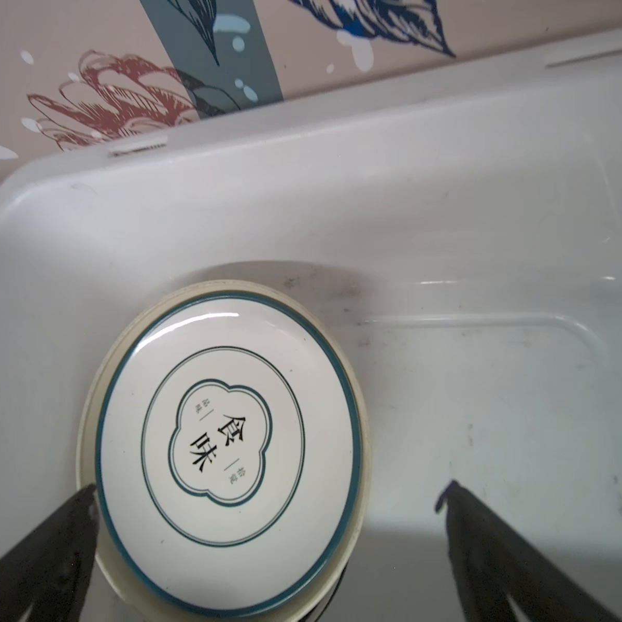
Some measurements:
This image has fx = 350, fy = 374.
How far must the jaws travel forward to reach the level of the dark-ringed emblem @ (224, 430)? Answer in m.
0.112 m
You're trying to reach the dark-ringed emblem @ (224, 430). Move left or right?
left
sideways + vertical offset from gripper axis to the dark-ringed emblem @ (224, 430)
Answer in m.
left: 0.030 m and down: 0.088 m
